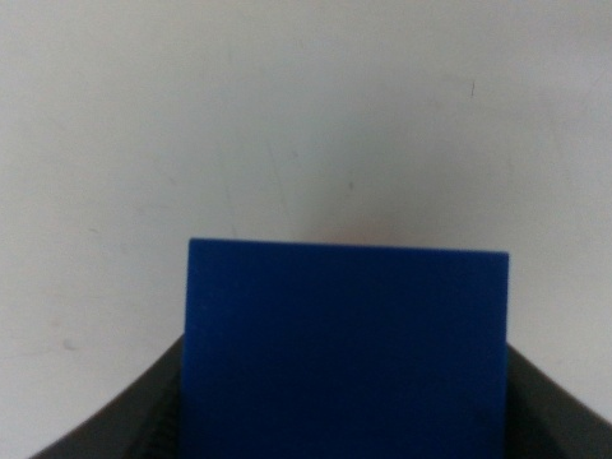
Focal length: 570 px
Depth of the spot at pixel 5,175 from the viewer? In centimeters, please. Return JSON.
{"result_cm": 25.8}
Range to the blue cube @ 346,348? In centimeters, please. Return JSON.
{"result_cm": 8.2}
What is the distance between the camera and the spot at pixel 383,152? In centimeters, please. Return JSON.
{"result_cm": 26.7}
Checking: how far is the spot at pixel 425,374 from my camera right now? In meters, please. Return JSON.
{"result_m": 0.083}
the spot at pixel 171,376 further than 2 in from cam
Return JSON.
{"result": true}
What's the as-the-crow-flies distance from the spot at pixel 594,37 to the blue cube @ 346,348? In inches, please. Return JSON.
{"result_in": 10.3}
